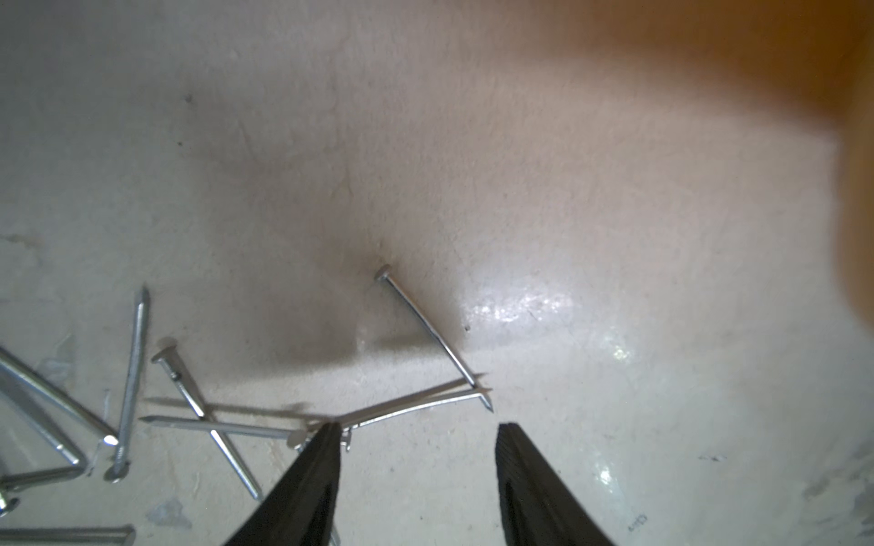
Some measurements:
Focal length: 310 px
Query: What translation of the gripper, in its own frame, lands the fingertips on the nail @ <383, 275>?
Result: left by 1.4 centimetres, up by 3.7 centimetres, forward by 3.0 centimetres
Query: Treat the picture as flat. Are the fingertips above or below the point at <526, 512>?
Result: above
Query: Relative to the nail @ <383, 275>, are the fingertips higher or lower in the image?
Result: lower
